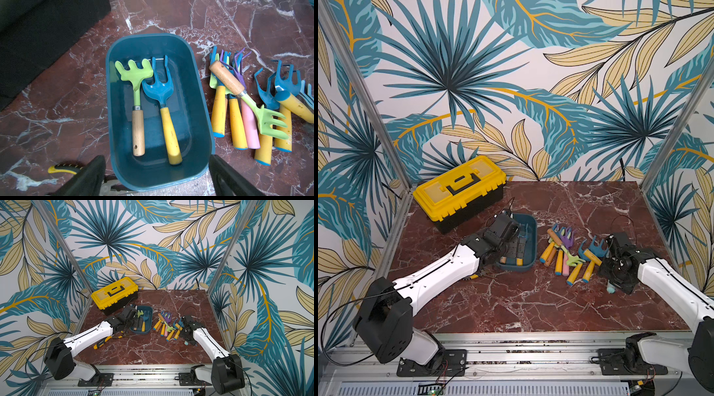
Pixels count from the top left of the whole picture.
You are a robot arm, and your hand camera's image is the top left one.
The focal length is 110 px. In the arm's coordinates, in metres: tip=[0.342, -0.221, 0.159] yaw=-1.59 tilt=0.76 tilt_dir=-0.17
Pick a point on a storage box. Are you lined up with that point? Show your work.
Storage box: pixel (192, 84)
Where the gripper would land if it went straight down: (148, 143)
Error right in the picture: about 0.085 m
Error up in the picture: about 0.107 m
Picture right, in the arm's axes = (cos(yaw), sin(yaw)) = (cos(-1.59), sin(-1.59)) = (-0.019, -1.000)
Picture up, in the arm's axes = (-sin(yaw), cos(yaw)) = (1.000, -0.019)
Move = error right * picture right + error up * picture up = 0.085 * (-0.019, -1.000) + 0.107 * (1.000, -0.019) = (0.105, -0.087) m
New position = tip + move = (0.342, -0.221) + (0.105, -0.087) = (0.447, -0.308) m
Distance to move = sqrt(0.105^2 + (-0.087)^2) = 0.136 m
Lined up (within 0.02 m)? 0.136 >= 0.02, so no
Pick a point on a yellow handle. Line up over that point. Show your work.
Yellow handle: pixel (170, 135)
Where the gripper would land if it went straight down: (148, 143)
Error right in the picture: about 0.042 m
Error up in the picture: about 0.015 m
Picture right, in the arm's axes = (cos(yaw), sin(yaw)) = (cos(-1.59), sin(-1.59)) = (-0.019, -1.000)
Picture up, in the arm's axes = (-sin(yaw), cos(yaw)) = (1.000, -0.019)
Move = error right * picture right + error up * picture up = 0.042 * (-0.019, -1.000) + 0.015 * (1.000, -0.019) = (0.014, -0.042) m
New position = tip + move = (0.342, -0.221) + (0.014, -0.042) = (0.356, -0.263) m
Distance to move = sqrt(0.014^2 + (-0.042)^2) = 0.044 m
Lined up before moving (within 0.02 m)? 0.044 >= 0.02, so no
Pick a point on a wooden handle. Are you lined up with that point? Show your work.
Wooden handle: pixel (138, 132)
Where the gripper would land if it went straight down: (148, 143)
Error right in the picture: about -0.019 m
Error up in the picture: about 0.021 m
Picture right, in the arm's axes = (cos(yaw), sin(yaw)) = (cos(-1.59), sin(-1.59)) = (-0.019, -1.000)
Picture up, in the arm's axes = (-sin(yaw), cos(yaw)) = (1.000, -0.019)
Move = error right * picture right + error up * picture up = -0.019 * (-0.019, -1.000) + 0.021 * (1.000, -0.019) = (0.021, 0.019) m
New position = tip + move = (0.342, -0.221) + (0.021, 0.019) = (0.363, -0.202) m
Distance to move = sqrt(0.021^2 + 0.019^2) = 0.028 m
Lined up (within 0.02 m)? 0.028 >= 0.02, so no
